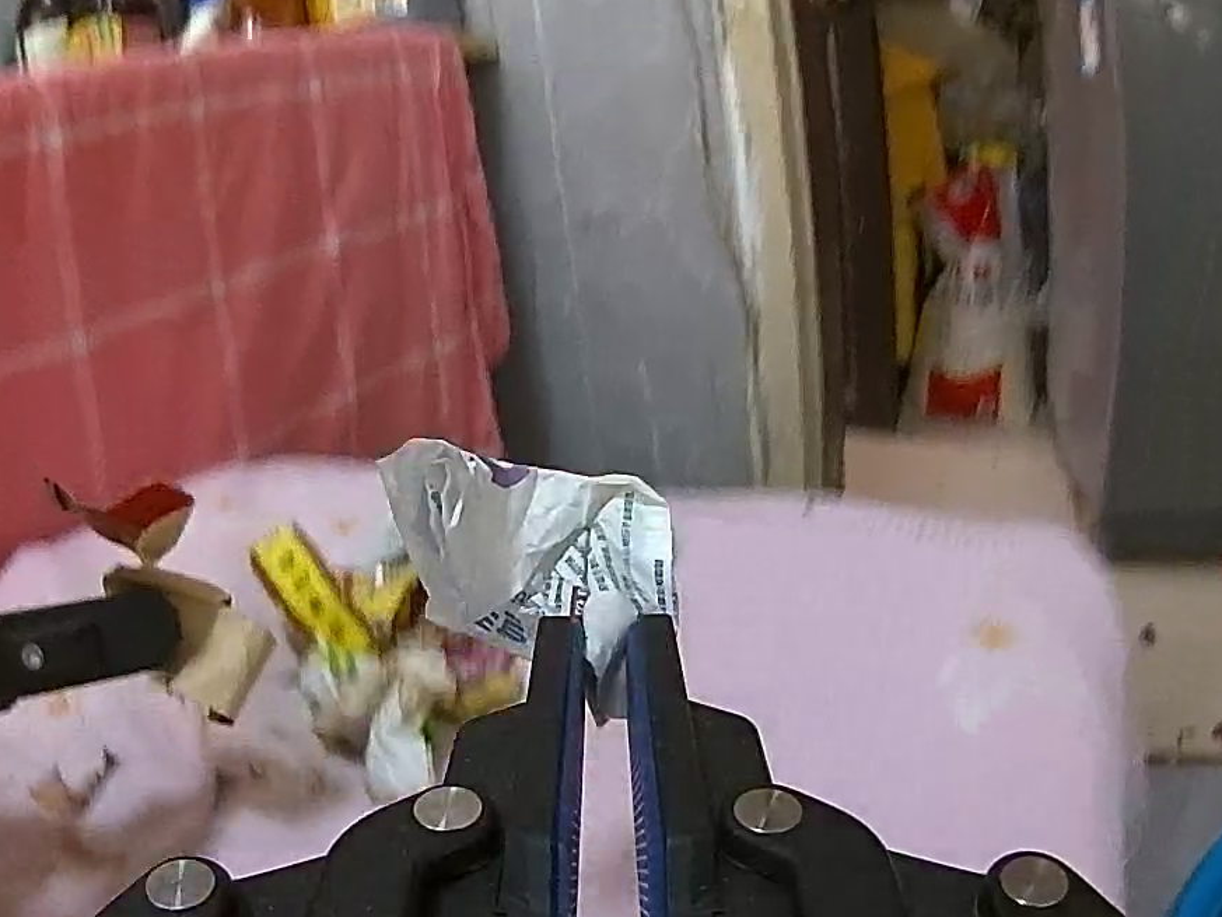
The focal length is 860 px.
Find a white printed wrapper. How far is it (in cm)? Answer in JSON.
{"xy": [510, 548], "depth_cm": 13.3}
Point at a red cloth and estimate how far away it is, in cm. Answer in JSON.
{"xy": [112, 276], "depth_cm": 40.7}
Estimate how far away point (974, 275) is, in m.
1.441
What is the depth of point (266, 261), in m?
0.507
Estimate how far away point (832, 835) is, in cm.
7.4
